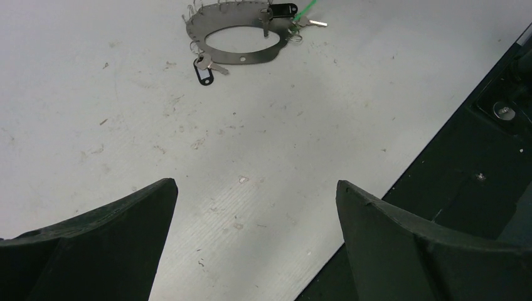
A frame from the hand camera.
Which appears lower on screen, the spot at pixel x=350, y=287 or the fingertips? the spot at pixel x=350, y=287
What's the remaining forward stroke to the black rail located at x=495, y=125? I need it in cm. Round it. about 19 centimetres
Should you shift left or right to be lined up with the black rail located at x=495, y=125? right
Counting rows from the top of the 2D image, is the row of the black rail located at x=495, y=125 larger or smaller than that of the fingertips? smaller
